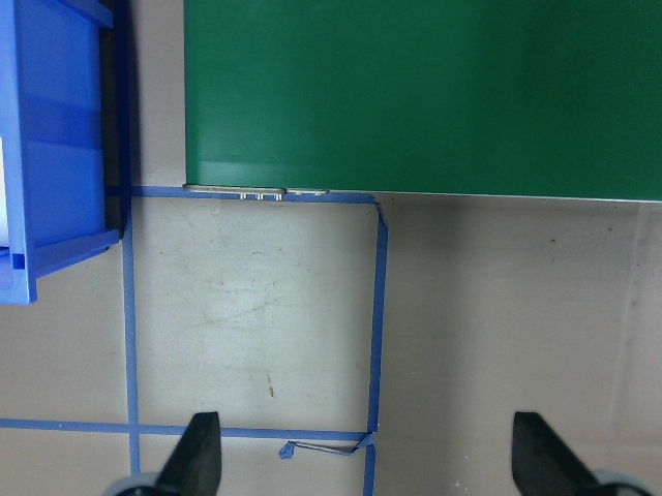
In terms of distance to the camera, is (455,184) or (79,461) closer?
(455,184)

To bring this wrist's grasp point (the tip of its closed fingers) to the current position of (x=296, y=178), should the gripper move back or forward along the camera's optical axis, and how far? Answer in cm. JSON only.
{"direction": "forward", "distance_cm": 22.3}

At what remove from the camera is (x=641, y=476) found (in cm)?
49.5

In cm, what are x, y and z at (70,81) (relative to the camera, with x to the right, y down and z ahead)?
(-21.4, -13.4, 38.5)

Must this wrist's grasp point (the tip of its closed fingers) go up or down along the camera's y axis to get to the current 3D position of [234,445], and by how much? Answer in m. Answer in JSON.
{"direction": "down", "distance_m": 0.147}

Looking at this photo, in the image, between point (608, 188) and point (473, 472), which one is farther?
point (473, 472)

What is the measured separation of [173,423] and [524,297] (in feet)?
1.23

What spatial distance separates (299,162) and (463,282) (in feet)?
0.66

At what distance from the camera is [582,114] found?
36.9 cm

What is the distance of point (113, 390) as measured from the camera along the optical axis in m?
0.49

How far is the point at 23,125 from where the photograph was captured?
1.050 ft

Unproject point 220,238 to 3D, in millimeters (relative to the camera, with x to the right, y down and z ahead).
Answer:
(-110, -9, 460)

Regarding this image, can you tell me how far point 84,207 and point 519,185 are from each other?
36.6 cm

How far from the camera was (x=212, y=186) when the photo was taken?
1.269ft

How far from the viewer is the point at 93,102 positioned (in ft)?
1.39

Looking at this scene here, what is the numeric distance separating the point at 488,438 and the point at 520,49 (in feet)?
1.21

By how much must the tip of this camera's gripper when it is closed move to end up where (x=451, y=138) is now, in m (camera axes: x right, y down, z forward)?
(0.079, -0.143, 0.215)

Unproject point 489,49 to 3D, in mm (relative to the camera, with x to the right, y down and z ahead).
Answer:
(118, -151, 364)

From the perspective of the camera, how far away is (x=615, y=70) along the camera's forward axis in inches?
14.30

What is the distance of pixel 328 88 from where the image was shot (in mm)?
371

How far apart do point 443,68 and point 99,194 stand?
321mm

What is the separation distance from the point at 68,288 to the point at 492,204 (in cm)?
41.9

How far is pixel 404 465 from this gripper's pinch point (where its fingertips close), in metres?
0.38

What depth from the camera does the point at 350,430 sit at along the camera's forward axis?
0.49m

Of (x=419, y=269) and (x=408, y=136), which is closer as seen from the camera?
(x=408, y=136)
